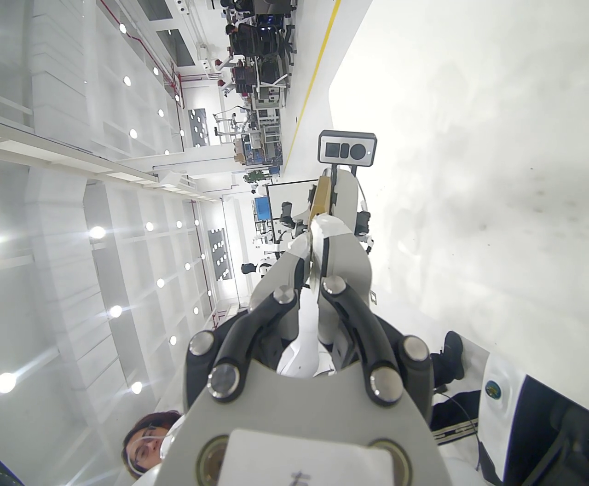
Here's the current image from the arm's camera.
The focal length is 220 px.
<question>Quick one: point x=251, y=175 nearer the lens than point x=442, y=143? Return a boolean.</question>
<answer>false</answer>
<question>Depth of point x=504, y=253 from the viewer?</question>
<answer>0.7ft</answer>
<question>At what distance from the camera does point x=205, y=223 appear?</question>
<answer>20.8ft</answer>
<question>What is the distance between point x=189, y=232 and point x=251, y=175, measured point to point?</question>
<answer>7.7ft</answer>
